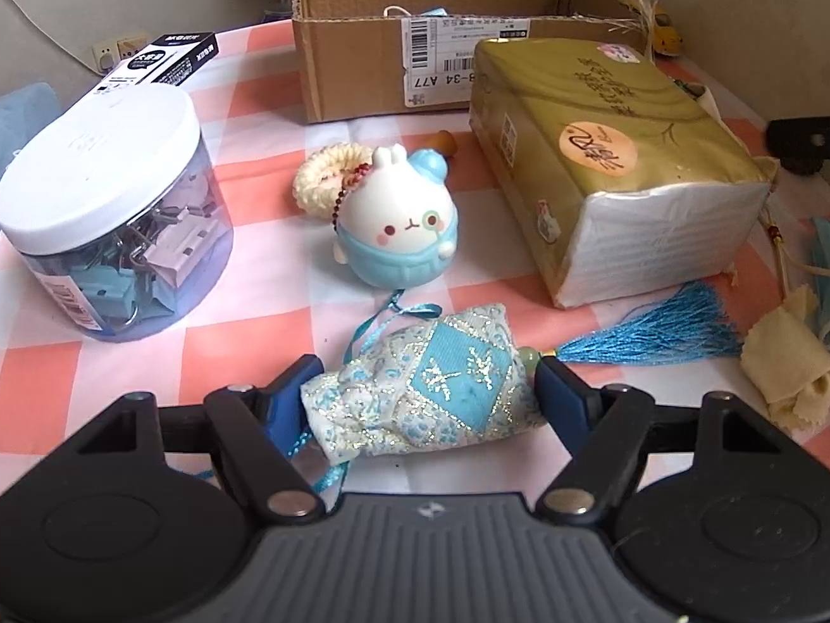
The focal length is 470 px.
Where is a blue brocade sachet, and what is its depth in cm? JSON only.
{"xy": [437, 398], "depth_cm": 12.8}
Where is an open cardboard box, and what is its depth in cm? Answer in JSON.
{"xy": [373, 68], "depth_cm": 25.1}
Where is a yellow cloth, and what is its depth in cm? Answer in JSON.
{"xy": [789, 372], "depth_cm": 13.6}
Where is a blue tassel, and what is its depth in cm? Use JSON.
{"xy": [651, 334], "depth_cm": 17.4}
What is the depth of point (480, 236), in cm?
21.2
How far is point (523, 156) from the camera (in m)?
0.19
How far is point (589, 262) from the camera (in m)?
0.16
